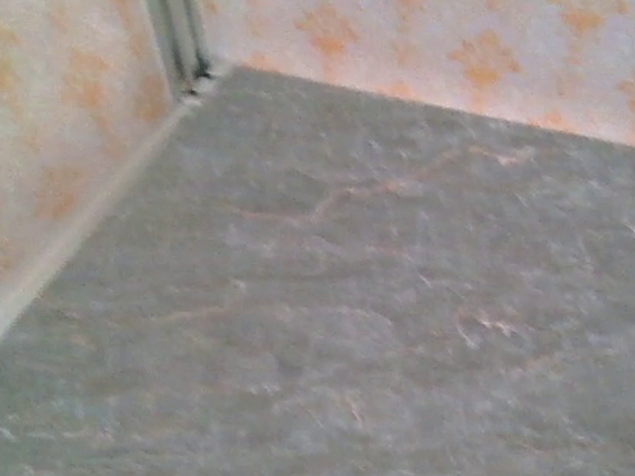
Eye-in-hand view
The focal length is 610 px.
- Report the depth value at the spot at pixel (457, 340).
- 14 inches
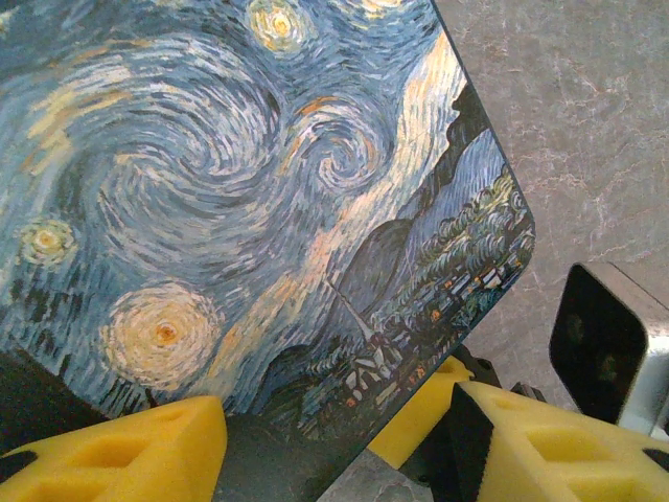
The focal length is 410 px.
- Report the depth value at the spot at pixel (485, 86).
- 9 inches
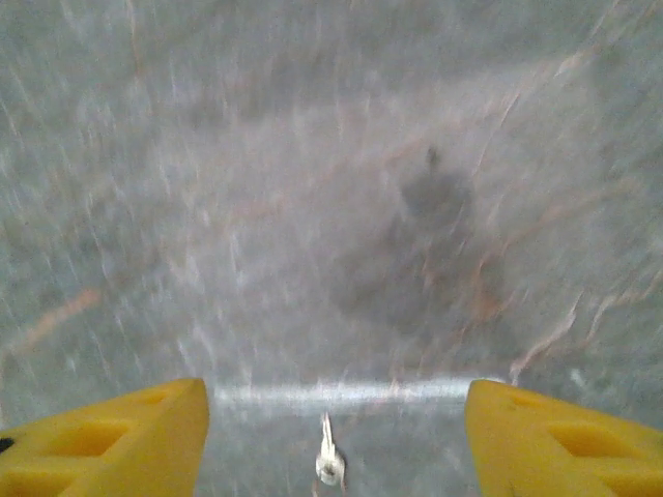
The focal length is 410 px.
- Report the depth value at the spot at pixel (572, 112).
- 6 inches
